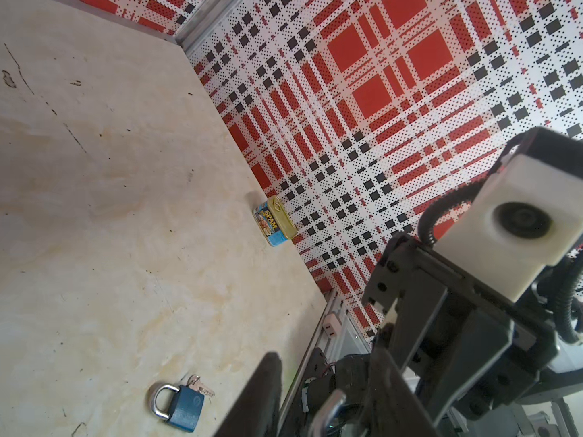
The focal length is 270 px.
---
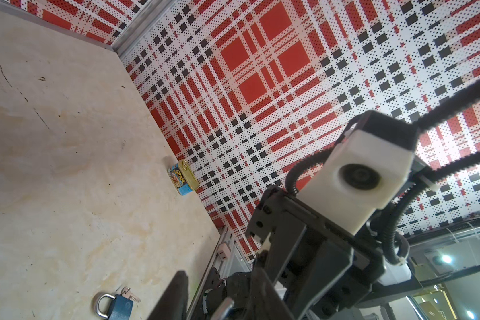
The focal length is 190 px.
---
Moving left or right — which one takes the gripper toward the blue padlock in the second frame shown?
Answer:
left
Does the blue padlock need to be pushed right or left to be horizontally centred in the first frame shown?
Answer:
right
